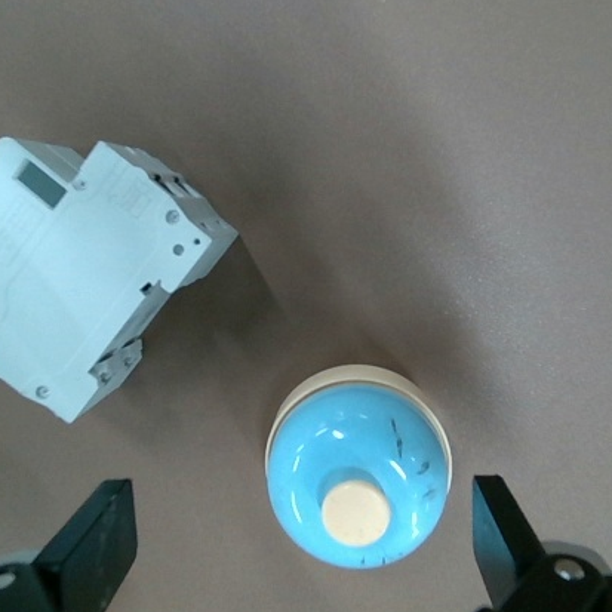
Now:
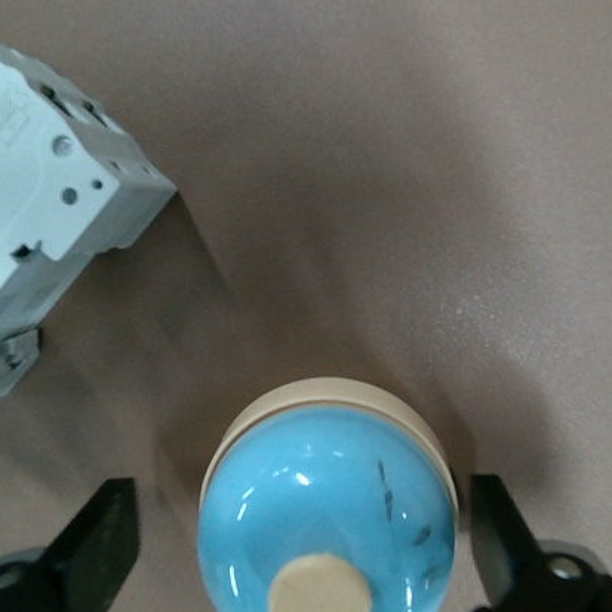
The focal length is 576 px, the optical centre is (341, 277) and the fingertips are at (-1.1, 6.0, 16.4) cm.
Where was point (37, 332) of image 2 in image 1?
[141, 340]
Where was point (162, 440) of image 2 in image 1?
[234, 413]
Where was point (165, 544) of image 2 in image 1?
[241, 485]
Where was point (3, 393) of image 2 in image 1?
[118, 385]
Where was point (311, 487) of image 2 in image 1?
[345, 439]
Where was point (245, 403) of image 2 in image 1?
[294, 384]
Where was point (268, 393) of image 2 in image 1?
[311, 377]
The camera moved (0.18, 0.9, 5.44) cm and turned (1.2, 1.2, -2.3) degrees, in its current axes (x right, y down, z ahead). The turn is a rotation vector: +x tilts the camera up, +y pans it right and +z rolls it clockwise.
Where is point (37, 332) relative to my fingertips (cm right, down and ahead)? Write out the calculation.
In image 1: (141, 340)
Lens distortion: small
Without the rotation = (141, 340) rotated by (-1.2, -1.2, 2.3) degrees = (124, 344)
Shift in x = 124 - 37 = 87 px
Pixels from centre = 124 - 341 = -217 px
Depth = (focal length × move right - pixels from centre × move ahead) / shift = (576 × 0.18 - (-217) × 5.44) / 87 = (103.68 - (-1180.48)) / 87 = 1284.16 / 87 = 14.8 cm
Right of the camera = (x - centre x) × depth / focal length = (37 - 341) × 14.8 / 576 = -7.8 cm
Down from the camera = (y - centre y) × depth / focal length = (332 - 277) × 14.8 / 576 = 1.4 cm
Offset = (right, down, depth) - fingertips = (-7.8, 1.4, 14.8) - (-1.1, 6.0, 16.4) = (-6.7, -4.6, -1.6) cm
Between the fingers? no
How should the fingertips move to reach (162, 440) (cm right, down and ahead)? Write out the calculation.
In image 1: (234, 413)
Lens distortion: small
Without the rotation = (234, 413) rotated by (-1.2, -1.2, 2.3) degrees = (215, 422)
Shift in x = 215 - 162 = 53 px
Pixels from centre = 215 - 341 = -126 px
Depth = (focal length × move right - pixels from centre × move ahead) / shift = (576 × 0.18 - (-126) × 5.44) / 53 = (103.68 - (-685.44)) / 53 = 789.12 / 53 = 14.9 cm
Right of the camera = (x - centre x) × depth / focal length = (162 - 341) × 14.9 / 576 = -4.6 cm
Down from the camera = (y - centre y) × depth / focal length = (440 - 277) × 14.9 / 576 = 4.2 cm
Offset = (right, down, depth) - fingertips = (-4.6, 4.2, 14.9) - (-1.1, 6.0, 16.4) = (-3.5, -1.8, -1.5) cm
Between the fingers? no
